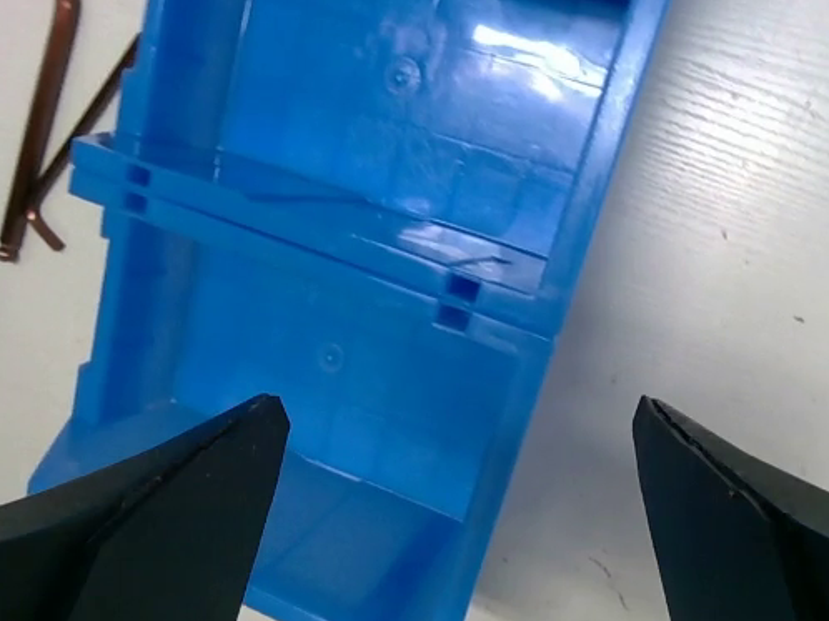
Q1. If this photo were cut into a left photo and a right photo, which one, right or left, would the brown hex key at 29,188 mostly be missing from? Return JSON.
A1. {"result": "right"}

Q2. Which vertical edge of the picture, right or left, is furthest from the brown hex key at 29,188? Return JSON.
A2. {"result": "right"}

